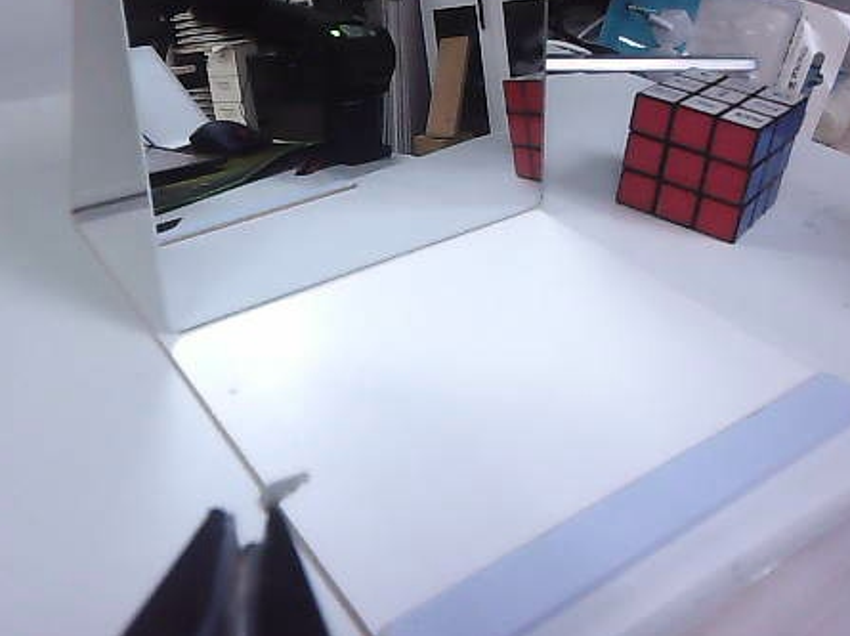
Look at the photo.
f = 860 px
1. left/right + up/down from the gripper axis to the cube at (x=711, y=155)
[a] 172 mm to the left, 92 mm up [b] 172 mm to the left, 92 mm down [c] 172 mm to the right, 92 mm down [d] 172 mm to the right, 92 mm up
[c]
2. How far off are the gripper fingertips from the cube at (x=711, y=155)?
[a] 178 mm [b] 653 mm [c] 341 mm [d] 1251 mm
[c]
